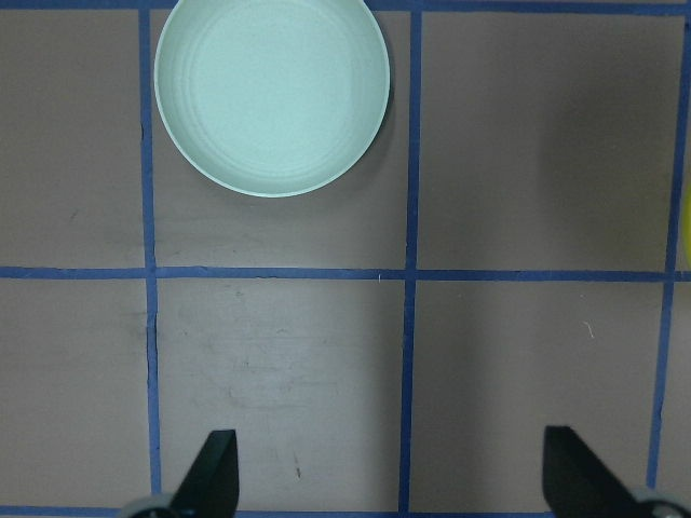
For alignment with the mint-green plate at (272, 86), would you move the gripper left or right?
Answer: Left
Which way in the onboard image, up or down, gets the tool pointing at the mint-green plate at (272, 86)?
Answer: Up
how much further forward from the jaw tips to the mint-green plate at (272, 86)
Round it.
Answer: 30 cm
